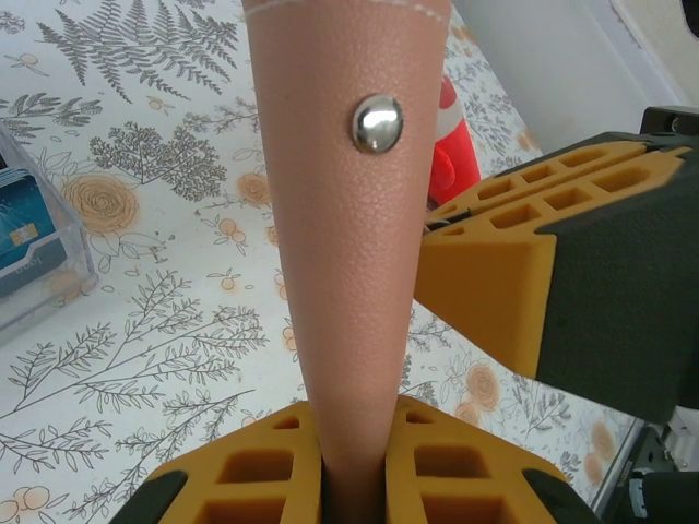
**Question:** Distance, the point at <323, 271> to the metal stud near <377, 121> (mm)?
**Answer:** approximately 19 millimeters

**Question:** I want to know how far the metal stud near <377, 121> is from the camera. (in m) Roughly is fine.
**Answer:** approximately 0.05 meters

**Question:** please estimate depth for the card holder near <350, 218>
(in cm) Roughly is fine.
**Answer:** approximately 5 centimeters

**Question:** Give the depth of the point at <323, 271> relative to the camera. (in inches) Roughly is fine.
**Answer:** approximately 2 inches

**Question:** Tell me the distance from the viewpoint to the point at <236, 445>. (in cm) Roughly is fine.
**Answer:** approximately 7 centimeters

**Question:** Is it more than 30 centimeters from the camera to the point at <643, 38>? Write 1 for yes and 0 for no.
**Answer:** 1

